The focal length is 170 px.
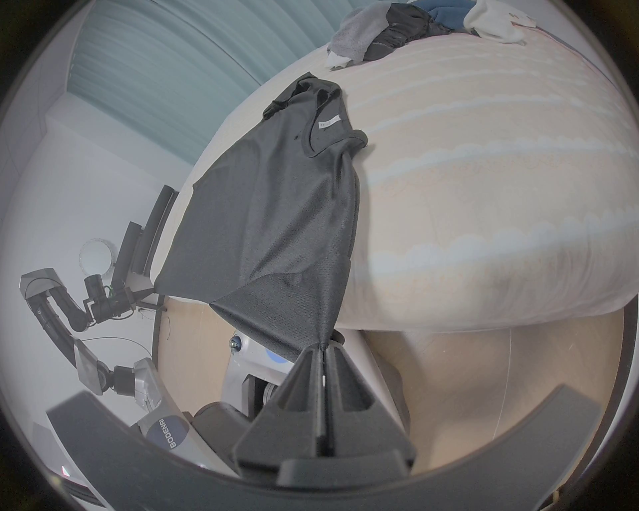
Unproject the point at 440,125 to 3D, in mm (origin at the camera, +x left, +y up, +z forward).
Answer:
(-111, 120, 115)

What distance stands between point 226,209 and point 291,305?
228mm

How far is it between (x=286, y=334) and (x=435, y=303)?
0.336ft

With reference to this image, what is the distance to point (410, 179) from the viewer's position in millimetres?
117

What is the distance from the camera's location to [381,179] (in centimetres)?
13.1

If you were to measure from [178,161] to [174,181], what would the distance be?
0.318 m

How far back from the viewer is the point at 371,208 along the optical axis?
0.128m

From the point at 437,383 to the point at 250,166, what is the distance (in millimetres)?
665

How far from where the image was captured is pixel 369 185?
0.135 m

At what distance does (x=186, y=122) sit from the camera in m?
1.381

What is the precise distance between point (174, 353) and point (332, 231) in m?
2.038

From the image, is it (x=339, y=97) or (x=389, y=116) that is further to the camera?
(x=339, y=97)

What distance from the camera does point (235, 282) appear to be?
0.633 ft

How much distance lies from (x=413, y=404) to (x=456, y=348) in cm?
19.7

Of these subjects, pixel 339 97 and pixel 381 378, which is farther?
pixel 381 378

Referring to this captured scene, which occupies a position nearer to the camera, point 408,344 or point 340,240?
point 340,240

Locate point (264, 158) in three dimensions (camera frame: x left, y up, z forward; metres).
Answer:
(0.084, 0.149, 0.238)

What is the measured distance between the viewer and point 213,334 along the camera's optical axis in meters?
0.942

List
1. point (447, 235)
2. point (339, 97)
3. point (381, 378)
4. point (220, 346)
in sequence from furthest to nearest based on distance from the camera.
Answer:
point (220, 346) → point (381, 378) → point (339, 97) → point (447, 235)

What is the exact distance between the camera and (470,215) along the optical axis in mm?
87

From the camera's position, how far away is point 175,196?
5.948 feet

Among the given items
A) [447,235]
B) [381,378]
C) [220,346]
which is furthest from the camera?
[220,346]

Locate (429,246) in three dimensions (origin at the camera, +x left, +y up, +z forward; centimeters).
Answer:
(-7.0, 0.6, 9.8)
